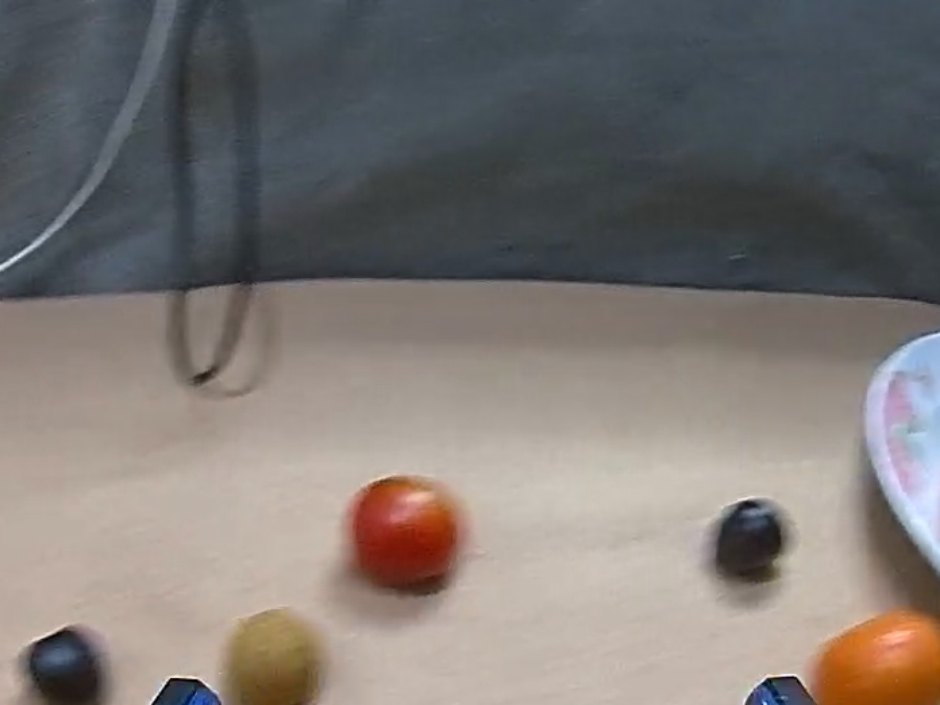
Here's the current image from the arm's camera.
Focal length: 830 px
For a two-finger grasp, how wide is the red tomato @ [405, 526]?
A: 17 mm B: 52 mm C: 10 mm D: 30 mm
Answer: D
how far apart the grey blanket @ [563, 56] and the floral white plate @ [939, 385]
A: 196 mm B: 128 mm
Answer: A
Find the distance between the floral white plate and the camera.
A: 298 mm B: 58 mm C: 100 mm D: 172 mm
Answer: A
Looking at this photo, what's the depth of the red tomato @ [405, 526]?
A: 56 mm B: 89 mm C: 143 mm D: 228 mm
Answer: D
